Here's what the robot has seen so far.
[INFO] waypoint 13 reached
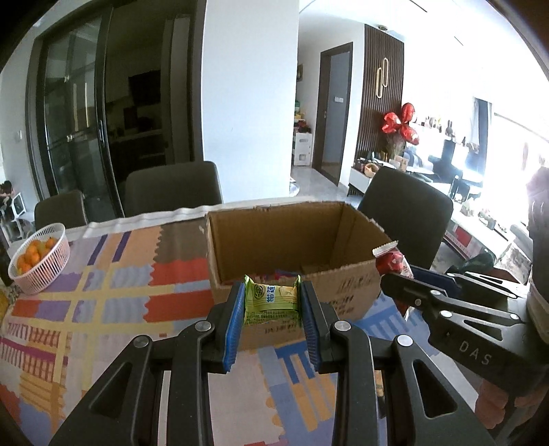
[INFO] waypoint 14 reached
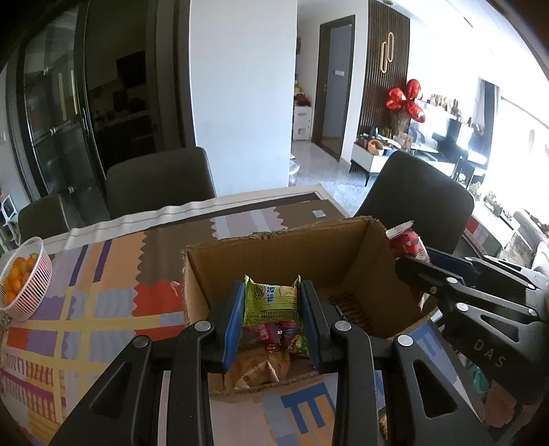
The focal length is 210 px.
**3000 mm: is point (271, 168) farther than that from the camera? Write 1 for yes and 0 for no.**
0

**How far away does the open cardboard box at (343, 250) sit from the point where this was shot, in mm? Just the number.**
277

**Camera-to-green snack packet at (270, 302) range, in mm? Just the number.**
113

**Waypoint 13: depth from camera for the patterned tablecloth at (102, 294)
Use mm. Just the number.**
320

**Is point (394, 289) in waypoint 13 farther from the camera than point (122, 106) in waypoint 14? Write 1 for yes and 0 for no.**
0

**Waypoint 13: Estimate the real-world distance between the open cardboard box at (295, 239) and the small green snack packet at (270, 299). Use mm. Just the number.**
255

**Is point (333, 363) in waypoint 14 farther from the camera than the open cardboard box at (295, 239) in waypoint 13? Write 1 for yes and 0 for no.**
0

